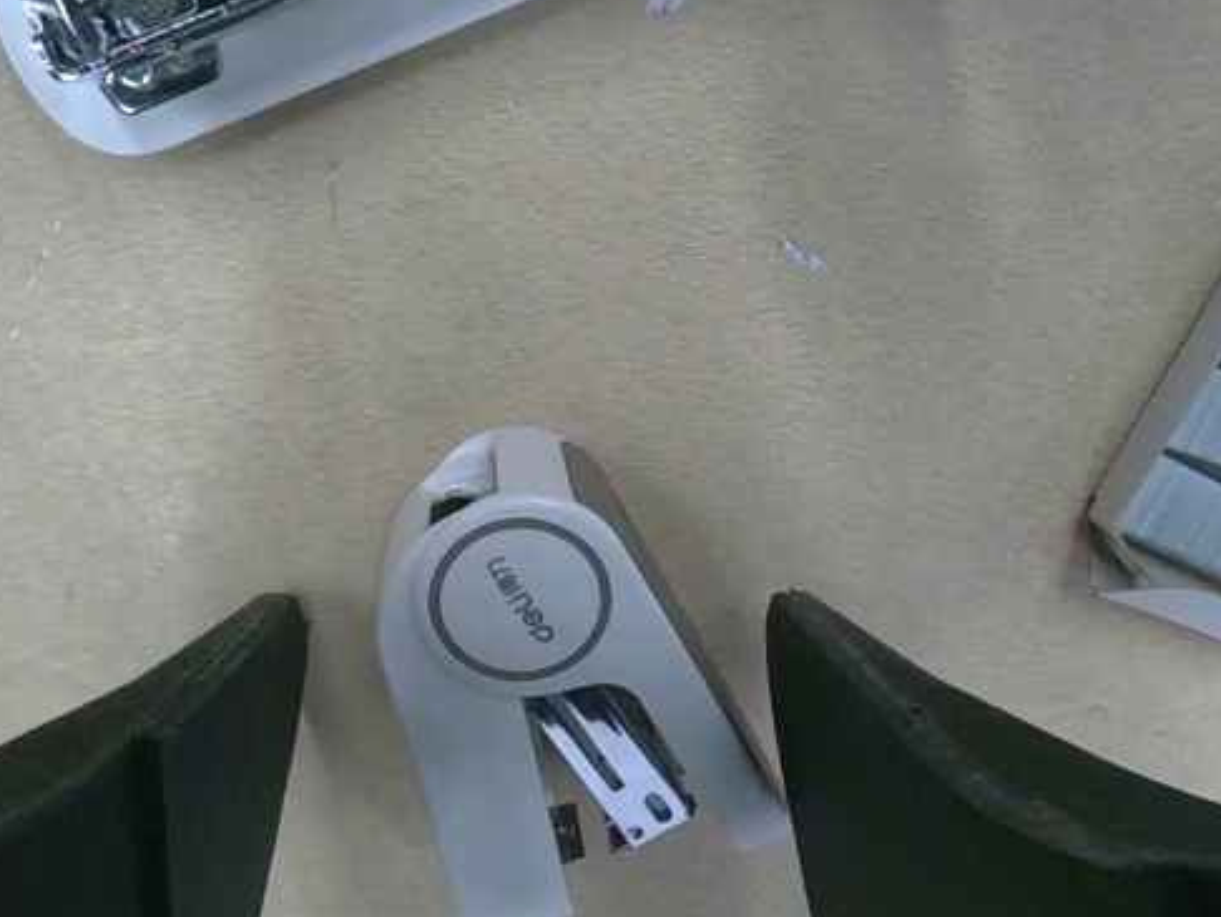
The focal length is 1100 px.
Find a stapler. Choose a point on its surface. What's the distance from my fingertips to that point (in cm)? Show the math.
Where the fingertips would meet: pixel (533, 612), depth ≈ 15.0 cm
Stapler: pixel (543, 651), depth ≈ 12.8 cm
Forward = object depth - fingertip depth = 12.8 - 15.0 = -2.2 cm
Right of the fingertips ≈ 0.1 cm
Down from the fingertips ≈ 0.3 cm
Total distance = sqrt(forward^2 + right^2 + down^2) = sqrt((-2.2)^2 + 0.1^2 + 0.3^2) = 2.2 cm
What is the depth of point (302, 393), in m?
0.143
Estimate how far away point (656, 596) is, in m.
0.129
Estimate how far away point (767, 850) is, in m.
0.175
